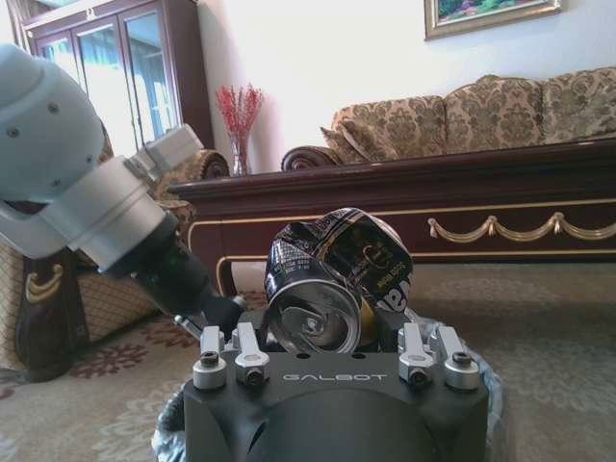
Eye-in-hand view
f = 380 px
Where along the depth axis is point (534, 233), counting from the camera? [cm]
69.6 centimeters.

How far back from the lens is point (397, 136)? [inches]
94.3 inches.

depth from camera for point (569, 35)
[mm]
2263 millimeters.

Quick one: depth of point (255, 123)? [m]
3.098 meters.

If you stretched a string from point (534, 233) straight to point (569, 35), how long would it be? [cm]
229.9 centimeters.

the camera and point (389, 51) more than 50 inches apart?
Yes.

